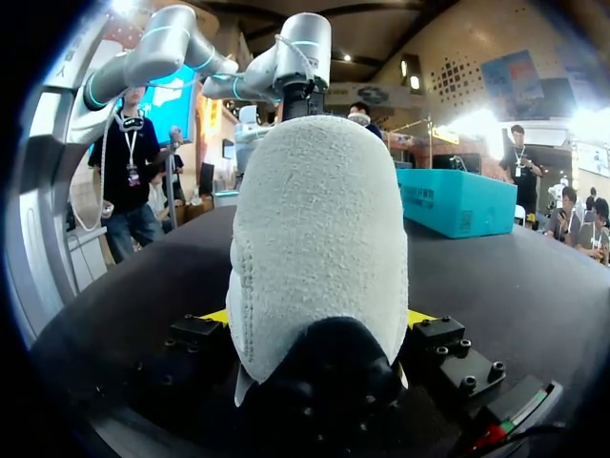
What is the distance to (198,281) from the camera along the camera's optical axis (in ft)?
0.67

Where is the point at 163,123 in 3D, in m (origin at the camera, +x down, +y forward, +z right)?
(-0.770, 0.914, -1.073)

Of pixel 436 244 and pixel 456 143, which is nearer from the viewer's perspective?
pixel 436 244

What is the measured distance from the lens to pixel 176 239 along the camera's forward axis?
361 millimetres

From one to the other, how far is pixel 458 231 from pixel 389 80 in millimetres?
7019

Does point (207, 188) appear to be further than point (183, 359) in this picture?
Yes

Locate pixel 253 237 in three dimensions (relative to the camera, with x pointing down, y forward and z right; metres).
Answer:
(0.001, 0.058, -0.020)

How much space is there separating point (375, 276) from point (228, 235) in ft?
1.28

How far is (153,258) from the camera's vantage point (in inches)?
10.11

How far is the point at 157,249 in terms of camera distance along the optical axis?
0.29m

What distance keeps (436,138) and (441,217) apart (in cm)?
647.0

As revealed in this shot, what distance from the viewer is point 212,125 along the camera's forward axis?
12.830 ft

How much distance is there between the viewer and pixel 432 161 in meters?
5.26

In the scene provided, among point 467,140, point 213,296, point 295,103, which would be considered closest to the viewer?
point 213,296

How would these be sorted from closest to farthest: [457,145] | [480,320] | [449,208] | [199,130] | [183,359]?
[183,359]
[480,320]
[449,208]
[199,130]
[457,145]

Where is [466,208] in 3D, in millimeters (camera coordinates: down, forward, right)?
(-55, 333, 308)

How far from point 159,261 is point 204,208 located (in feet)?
5.33

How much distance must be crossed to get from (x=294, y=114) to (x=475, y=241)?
42.0 cm

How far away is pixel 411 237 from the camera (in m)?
0.37

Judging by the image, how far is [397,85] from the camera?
475.4 cm

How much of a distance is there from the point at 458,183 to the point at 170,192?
5.302ft

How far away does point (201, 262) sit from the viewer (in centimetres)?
25.4

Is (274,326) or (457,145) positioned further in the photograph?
(457,145)
